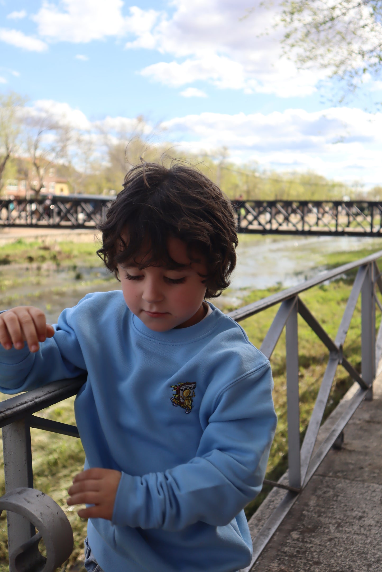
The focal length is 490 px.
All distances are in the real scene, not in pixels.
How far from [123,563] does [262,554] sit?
1.11m

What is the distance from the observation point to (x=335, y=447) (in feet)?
9.12

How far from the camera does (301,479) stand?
89.2 inches

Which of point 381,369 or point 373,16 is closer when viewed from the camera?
point 381,369

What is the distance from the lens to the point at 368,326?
3.47 meters

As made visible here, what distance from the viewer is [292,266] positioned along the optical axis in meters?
22.3

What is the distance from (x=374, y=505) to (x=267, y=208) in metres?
29.9

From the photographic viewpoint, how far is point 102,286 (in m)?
17.2

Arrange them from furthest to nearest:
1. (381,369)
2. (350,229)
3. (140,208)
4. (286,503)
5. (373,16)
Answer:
(350,229) > (373,16) > (381,369) > (286,503) > (140,208)

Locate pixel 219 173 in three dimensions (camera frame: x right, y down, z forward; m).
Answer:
(3.44, -13.42, 58.53)

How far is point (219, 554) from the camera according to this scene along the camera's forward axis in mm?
924

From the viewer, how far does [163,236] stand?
892mm

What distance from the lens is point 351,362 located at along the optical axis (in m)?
5.78

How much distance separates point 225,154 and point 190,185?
7122 cm

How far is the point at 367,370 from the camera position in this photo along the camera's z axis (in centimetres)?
352

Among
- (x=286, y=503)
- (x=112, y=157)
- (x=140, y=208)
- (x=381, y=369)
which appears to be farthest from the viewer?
(x=112, y=157)

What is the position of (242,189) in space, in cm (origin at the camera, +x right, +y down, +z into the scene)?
(788, -1495, 7575)

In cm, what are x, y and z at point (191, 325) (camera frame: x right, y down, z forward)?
(0, 8, 104)

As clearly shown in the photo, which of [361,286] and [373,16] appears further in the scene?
[373,16]

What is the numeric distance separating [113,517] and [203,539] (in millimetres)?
237

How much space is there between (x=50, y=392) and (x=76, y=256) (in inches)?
953

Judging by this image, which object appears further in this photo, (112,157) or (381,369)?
(112,157)

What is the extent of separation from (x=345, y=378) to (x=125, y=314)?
4.88 metres
